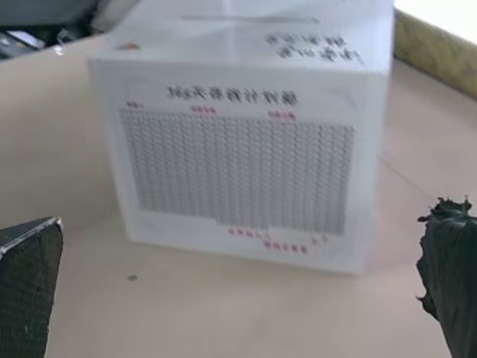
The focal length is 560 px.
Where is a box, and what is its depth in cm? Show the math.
Location: (241, 94)
Opposite edges: (99, 103), (382, 132)
Apparent size = sqrt((382 - 99)^2 + (132 - 103)^2) = 284 px
Actual size: about 16.0 cm
Distance = focal length * actual size / apparent size = 560 * 16.0 / 284 = 31.5 cm
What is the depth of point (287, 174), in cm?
32.5
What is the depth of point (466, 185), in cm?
40.4
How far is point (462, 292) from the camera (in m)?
0.087
